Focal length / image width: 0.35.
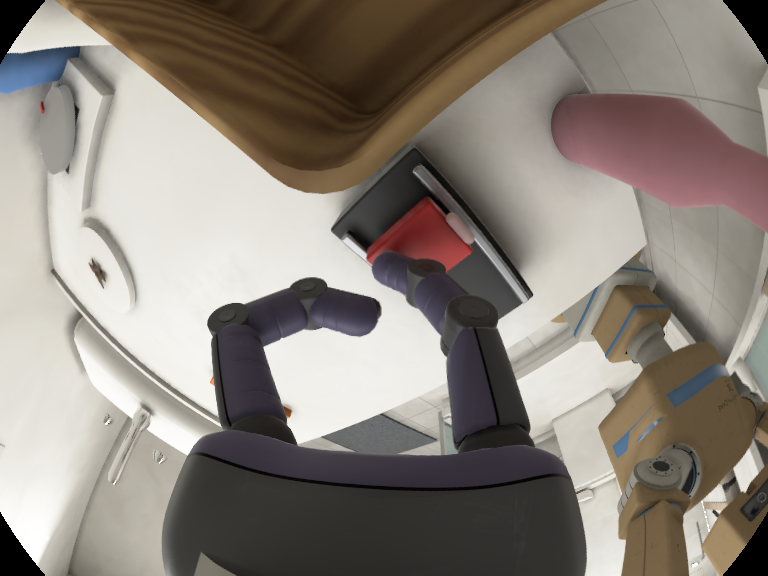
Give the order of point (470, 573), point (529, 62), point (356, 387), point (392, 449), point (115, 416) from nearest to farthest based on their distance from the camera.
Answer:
point (470, 573)
point (529, 62)
point (356, 387)
point (115, 416)
point (392, 449)

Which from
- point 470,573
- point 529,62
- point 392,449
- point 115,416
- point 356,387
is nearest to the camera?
point 470,573

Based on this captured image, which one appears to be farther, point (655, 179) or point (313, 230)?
point (313, 230)

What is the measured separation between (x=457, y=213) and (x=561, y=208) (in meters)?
0.108

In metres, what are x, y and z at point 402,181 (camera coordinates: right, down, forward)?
(0.011, -0.061, 0.145)

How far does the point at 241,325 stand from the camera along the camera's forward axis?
84mm

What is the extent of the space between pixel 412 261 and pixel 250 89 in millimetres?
96

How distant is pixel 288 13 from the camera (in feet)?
0.331

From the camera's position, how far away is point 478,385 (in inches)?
2.50

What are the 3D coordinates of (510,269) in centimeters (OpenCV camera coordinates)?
(8.8, -1.3, 17.3)

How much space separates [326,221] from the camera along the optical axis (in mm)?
198

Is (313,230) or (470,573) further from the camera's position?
(313,230)

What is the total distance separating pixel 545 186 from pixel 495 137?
0.055 metres

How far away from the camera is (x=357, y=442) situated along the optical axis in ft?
7.814

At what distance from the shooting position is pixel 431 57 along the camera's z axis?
0.120 metres

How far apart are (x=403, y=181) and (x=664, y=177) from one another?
0.138 m

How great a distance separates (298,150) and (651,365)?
0.619 m

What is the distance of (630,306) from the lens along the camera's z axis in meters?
0.471

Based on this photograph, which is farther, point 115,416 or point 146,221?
point 115,416

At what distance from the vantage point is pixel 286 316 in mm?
95

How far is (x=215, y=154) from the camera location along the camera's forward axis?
0.166 m

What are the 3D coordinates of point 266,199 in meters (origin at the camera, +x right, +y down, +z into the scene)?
(-0.092, -0.069, 0.189)

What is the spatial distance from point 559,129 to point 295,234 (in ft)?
0.704
